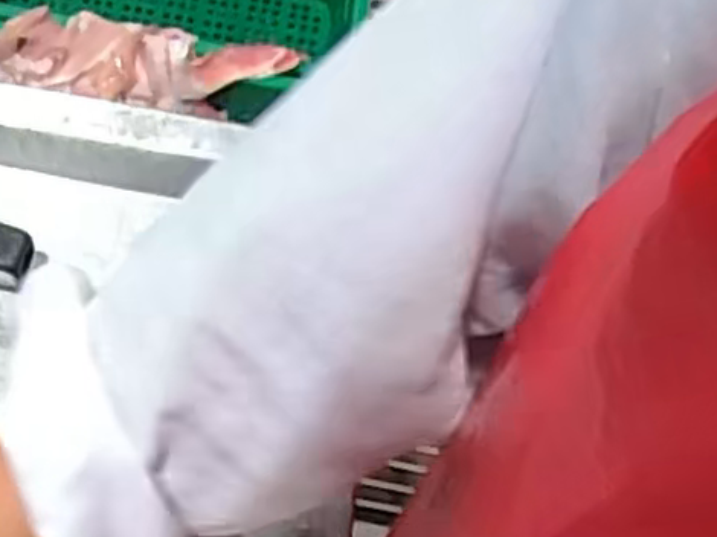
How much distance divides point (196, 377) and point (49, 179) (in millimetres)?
313

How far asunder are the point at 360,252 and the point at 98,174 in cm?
34.8

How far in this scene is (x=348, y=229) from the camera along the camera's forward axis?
0.31 meters

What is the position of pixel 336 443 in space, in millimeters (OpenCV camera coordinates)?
(-8, 61, 372)

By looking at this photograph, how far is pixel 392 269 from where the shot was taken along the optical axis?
316 millimetres

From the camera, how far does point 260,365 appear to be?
13.49 inches

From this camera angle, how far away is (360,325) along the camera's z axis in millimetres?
329

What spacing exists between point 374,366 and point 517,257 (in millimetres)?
56

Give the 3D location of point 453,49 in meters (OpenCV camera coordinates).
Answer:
(0.025, -0.059, 0.291)

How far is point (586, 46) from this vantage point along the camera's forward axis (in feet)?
0.89

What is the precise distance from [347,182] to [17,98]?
1.224 feet

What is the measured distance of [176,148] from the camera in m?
0.62

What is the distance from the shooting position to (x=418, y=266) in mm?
315

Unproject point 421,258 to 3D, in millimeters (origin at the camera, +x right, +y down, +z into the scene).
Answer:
(18, -3, 314)

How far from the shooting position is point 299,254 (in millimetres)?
320

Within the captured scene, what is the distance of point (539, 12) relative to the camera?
27.6 cm

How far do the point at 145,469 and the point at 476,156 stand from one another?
0.16 m
